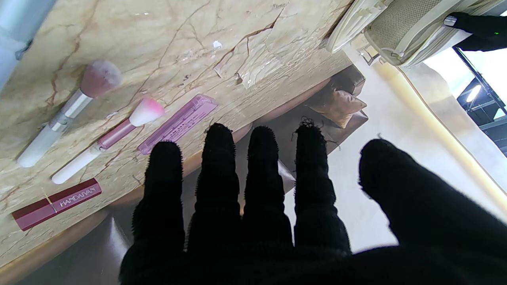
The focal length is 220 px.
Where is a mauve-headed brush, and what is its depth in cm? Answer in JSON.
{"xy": [101, 80], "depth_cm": 13.9}
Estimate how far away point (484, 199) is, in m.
0.828
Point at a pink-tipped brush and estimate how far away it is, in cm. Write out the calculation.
Position in the image: (148, 111)
Edges: (55, 173), (158, 103)
Size in pixels = sqrt((158 - 55)^2 + (173 - 103)^2) = 125 px
True size: about 13.0 cm
Depth = focal length * true size / size in pixels = 220 * 13.0 / 125 = 22.9 cm
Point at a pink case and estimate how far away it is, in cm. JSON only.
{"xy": [201, 105], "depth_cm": 27.7}
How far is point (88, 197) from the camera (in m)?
0.282
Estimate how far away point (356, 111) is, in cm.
82.3
